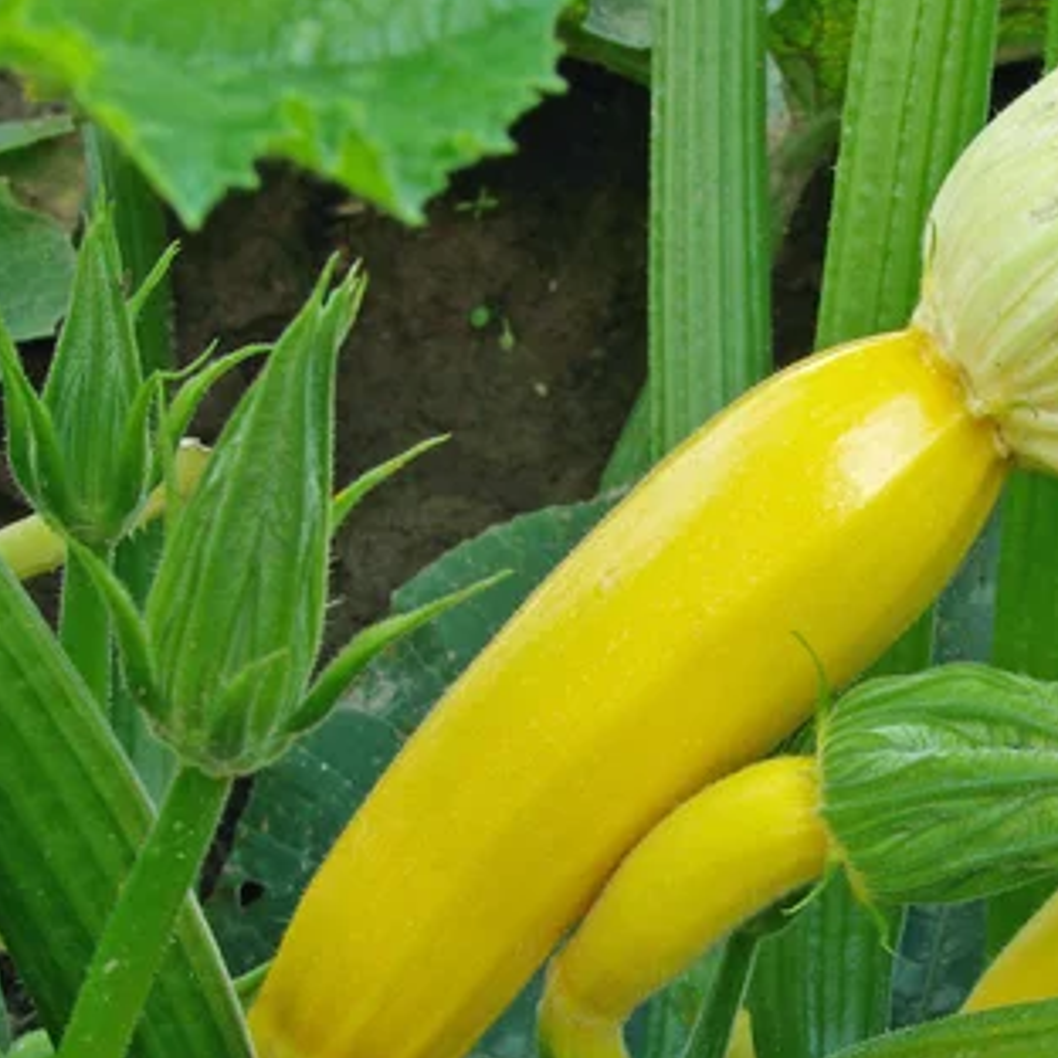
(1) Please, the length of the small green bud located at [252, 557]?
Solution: approximately 7.0 centimeters
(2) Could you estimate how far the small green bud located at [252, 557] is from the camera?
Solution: approximately 57.2 centimeters
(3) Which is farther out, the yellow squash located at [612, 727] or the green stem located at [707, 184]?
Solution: the green stem
